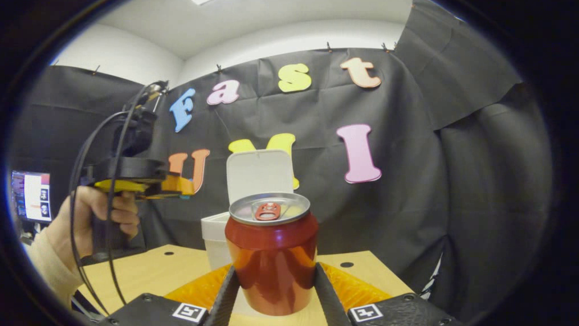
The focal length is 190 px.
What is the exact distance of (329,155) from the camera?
0.810 metres

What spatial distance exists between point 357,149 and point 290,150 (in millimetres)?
308

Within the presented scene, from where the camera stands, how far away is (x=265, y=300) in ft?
0.303

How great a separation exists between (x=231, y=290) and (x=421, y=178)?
875 mm

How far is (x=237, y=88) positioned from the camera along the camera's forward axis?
104.1 centimetres

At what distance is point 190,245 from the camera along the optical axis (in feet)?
2.735

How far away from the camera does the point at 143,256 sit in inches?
23.22

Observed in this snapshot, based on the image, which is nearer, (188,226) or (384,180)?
(384,180)

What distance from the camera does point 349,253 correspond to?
2.301 feet

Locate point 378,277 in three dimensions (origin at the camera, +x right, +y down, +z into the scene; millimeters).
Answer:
(315, 421, 441)

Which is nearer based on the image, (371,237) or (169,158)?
(371,237)

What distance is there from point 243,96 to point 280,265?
1096 millimetres

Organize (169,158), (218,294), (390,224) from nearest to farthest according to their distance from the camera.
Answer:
(218,294) → (390,224) → (169,158)

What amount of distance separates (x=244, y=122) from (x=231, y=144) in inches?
5.98

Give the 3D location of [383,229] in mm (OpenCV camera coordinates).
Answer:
(430, 324, 687)

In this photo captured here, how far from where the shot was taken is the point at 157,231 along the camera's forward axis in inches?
34.63

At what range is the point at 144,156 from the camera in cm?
100.4

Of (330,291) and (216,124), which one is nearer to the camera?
(330,291)

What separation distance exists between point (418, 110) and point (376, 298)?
0.996 meters

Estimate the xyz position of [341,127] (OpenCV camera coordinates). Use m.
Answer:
(0.243, -0.192, 0.824)

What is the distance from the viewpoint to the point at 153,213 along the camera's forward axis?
2.954ft

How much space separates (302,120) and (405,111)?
54.2cm

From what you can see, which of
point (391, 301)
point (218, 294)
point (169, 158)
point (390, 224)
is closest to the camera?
point (391, 301)
